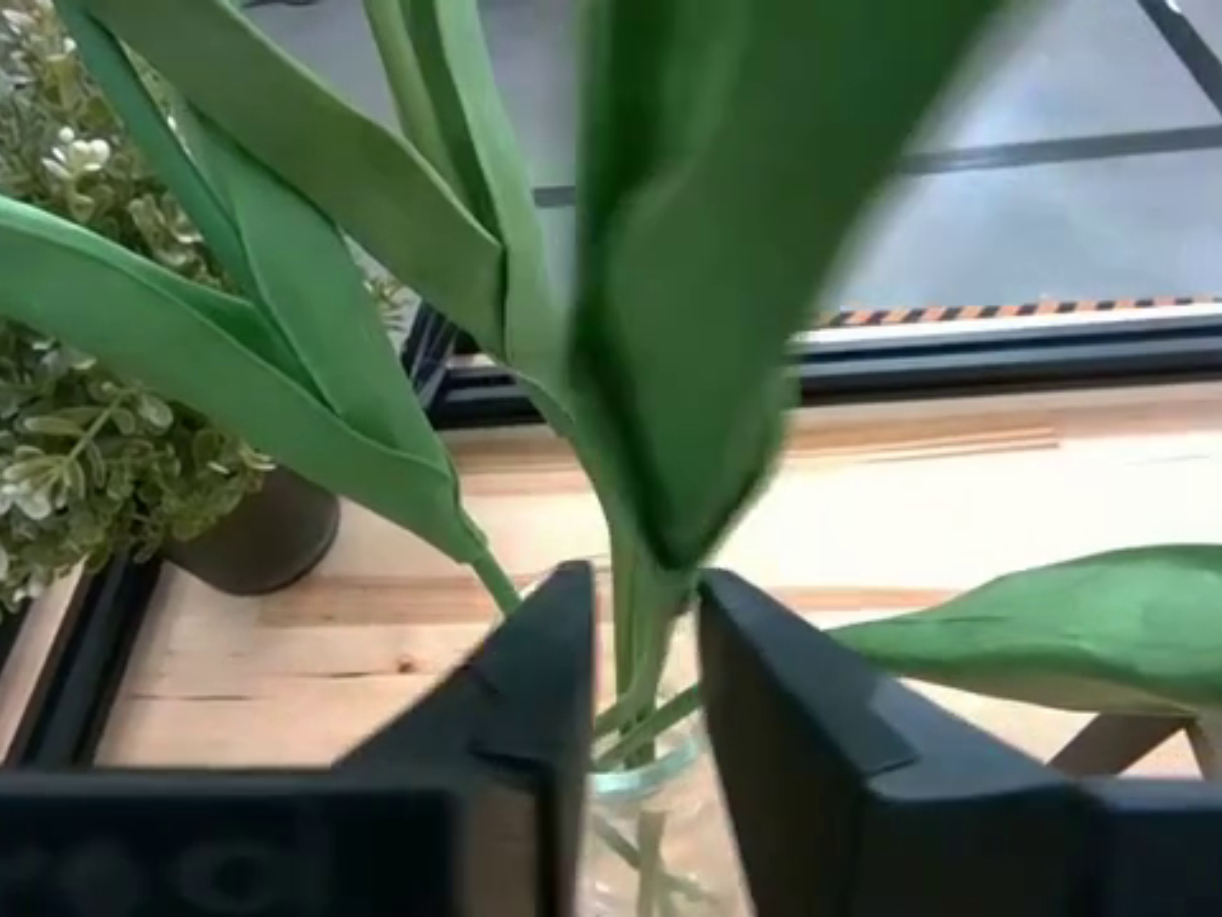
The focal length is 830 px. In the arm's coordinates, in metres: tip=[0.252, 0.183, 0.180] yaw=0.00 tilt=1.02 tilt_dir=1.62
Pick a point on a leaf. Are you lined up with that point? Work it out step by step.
Leaf: at (1218, 632)
Spot straight below the gripper: (666, 895)
Error right in the image ~ 0.047 m
Error up in the image ~ -0.022 m (measured in the arm's xy plane; from this camera angle, the point appears above the landing spot)
Image right, in the arm's axes = (cos(yaw), sin(yaw)) = (cos(0.00), sin(0.00)) = (1.000, 0.000)
Image up, in the arm's axes = (-sin(yaw), cos(yaw)) = (0.000, 1.000)
Move = error right * image right + error up * image up = 0.047 * (1.000, 0.000) + (-0.022) * (0.000, 1.000) = (0.047, -0.022) m
Target = tip + move = (0.252, 0.183) + (0.047, -0.022) = (0.299, 0.161) m
Distance to move = sqrt(0.047**2 + (-0.022)**2) = 0.052 m
Lined up (within 0.02 m)? 0.052 >= 0.02, so no
